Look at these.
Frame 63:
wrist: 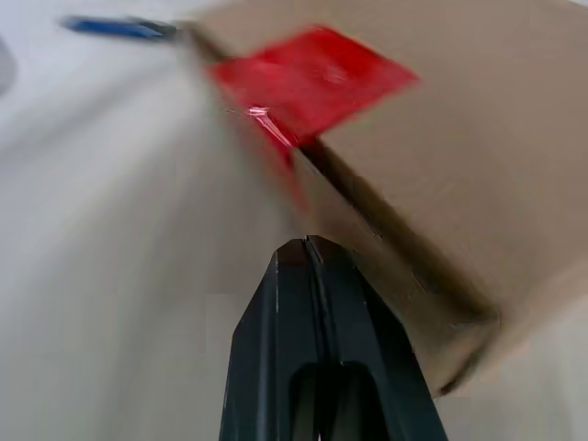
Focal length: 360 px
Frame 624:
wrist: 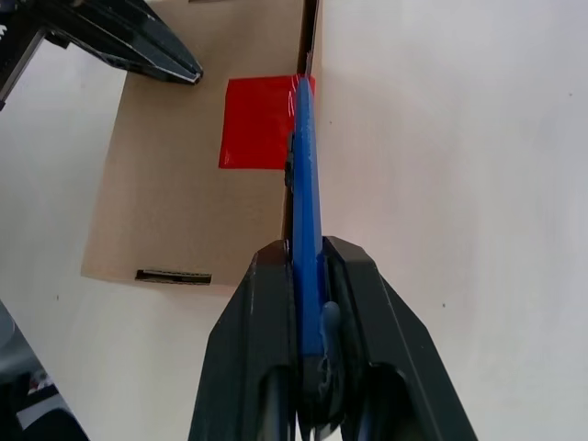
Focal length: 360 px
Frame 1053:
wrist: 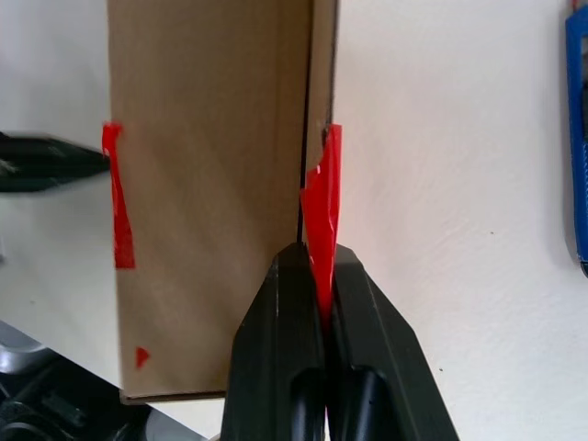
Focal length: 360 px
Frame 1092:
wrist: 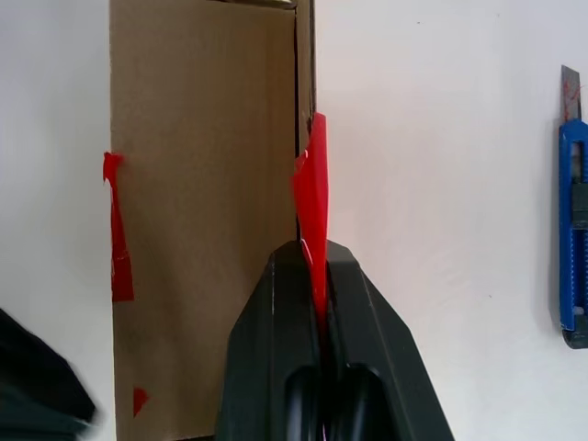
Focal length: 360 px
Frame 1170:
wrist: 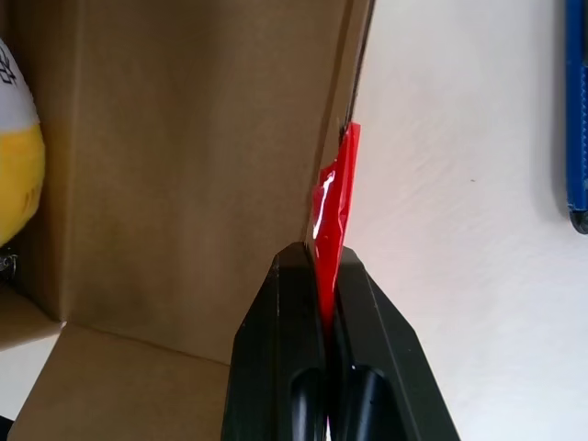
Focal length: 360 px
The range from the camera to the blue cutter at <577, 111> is 14.7 centimeters.
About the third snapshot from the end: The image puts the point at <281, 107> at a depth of 10.9 centimeters.
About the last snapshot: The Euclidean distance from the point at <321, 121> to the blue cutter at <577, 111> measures 10.6 centimeters.
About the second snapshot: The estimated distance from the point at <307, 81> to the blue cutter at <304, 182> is 5.9 centimeters.
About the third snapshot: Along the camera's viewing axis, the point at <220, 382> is 10.7 centimeters out.
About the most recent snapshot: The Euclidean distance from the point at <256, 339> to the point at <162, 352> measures 13.0 centimeters.
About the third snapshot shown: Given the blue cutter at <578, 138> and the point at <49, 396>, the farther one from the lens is the point at <49, 396>.
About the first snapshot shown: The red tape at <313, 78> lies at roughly 9.8 centimeters from the camera.
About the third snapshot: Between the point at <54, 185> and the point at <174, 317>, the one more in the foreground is the point at <174, 317>.
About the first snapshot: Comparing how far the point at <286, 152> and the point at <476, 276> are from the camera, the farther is the point at <286, 152>.
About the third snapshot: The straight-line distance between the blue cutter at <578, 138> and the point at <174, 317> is 19.6 centimeters.
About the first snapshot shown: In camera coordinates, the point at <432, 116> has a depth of 8.7 centimeters.
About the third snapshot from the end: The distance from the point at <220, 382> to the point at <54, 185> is 13.2 centimeters.
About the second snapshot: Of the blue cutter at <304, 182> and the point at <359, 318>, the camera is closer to the point at <359, 318>.
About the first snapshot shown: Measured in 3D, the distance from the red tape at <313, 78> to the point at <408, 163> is 3.9 centimeters.
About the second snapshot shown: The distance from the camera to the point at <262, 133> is 13.8 centimeters.
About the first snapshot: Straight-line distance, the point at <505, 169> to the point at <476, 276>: 3.0 centimeters.
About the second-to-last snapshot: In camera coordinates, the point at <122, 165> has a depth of 10.2 centimeters.
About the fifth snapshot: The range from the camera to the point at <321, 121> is 14.8 centimeters.
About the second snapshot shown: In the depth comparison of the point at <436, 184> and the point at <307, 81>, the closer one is the point at <307, 81>.
